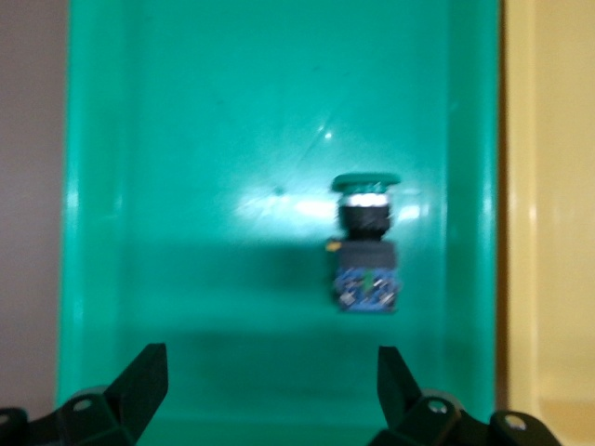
Sideways direction for the green tray at <219, 113> to reach alignment with the gripper, in image terms: right.
In the image, the green tray at <219, 113> is, relative to the yellow tray at <550, 32>, on the left.
In image terms, the vertical direction the yellow tray at <550, 32> must move to reach the green tray at <219, 113> is down.
